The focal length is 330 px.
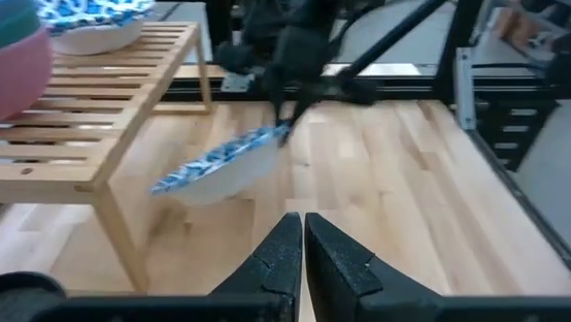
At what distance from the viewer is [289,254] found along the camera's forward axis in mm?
74

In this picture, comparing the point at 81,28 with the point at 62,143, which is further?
the point at 81,28

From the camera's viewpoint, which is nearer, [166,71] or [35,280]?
[35,280]

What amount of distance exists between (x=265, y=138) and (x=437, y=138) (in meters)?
0.356

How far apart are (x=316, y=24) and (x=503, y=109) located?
545 millimetres

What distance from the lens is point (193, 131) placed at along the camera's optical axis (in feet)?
1.938

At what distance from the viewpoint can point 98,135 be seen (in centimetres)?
28.9

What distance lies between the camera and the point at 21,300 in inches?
10.00

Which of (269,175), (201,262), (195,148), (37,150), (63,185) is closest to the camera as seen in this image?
(63,185)

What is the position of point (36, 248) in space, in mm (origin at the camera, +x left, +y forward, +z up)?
(305, 391, -107)

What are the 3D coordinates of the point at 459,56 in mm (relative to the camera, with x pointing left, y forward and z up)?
(-317, 625, 191)

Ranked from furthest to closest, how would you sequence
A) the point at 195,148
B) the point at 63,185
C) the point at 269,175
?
the point at 195,148 → the point at 269,175 → the point at 63,185

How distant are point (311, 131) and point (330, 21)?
0.872ft

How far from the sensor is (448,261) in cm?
39.1

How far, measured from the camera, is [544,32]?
268.6 centimetres

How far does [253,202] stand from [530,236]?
35.2 centimetres

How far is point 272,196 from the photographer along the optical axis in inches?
18.44

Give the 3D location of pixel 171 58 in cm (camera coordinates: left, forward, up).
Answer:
(14.8, 42.9, 13.3)

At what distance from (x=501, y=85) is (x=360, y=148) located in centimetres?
37.9

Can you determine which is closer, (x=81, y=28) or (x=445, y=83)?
(x=81, y=28)

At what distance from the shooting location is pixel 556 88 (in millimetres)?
690

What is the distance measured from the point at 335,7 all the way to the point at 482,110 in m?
0.517

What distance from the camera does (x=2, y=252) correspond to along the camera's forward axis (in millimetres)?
385
